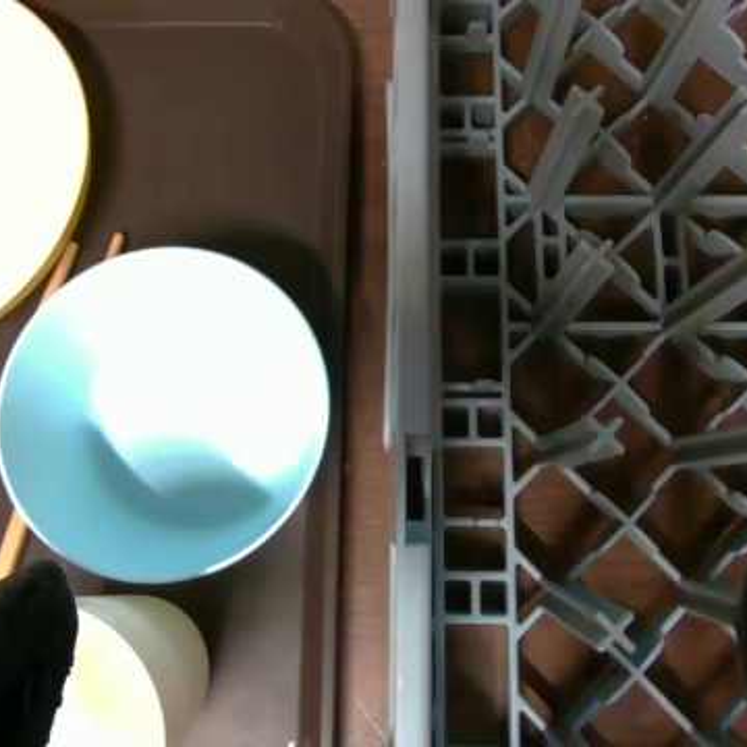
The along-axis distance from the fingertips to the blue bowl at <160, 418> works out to 17.5cm.
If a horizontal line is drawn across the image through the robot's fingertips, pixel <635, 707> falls below it.
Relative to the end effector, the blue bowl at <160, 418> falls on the left.
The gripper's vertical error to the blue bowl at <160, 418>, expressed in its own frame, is 6.4cm down.
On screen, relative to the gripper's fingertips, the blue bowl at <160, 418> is higher.
